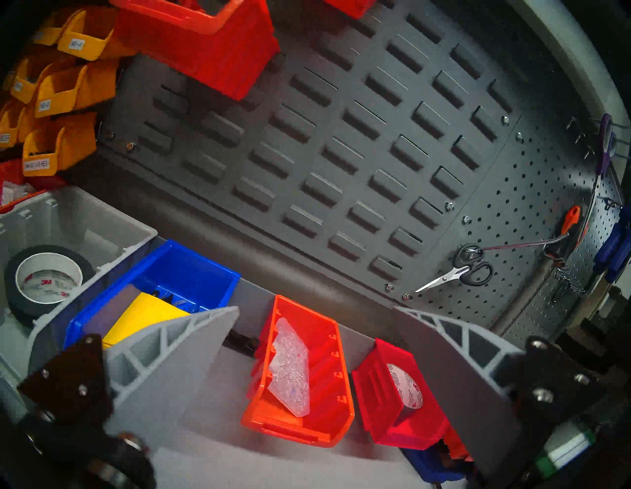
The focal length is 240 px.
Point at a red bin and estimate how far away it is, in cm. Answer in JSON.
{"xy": [400, 403], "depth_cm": 27.8}
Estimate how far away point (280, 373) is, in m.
0.289
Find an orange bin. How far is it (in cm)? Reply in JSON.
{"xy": [326, 381], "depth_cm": 29.5}
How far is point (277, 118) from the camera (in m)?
0.285
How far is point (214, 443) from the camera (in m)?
0.256
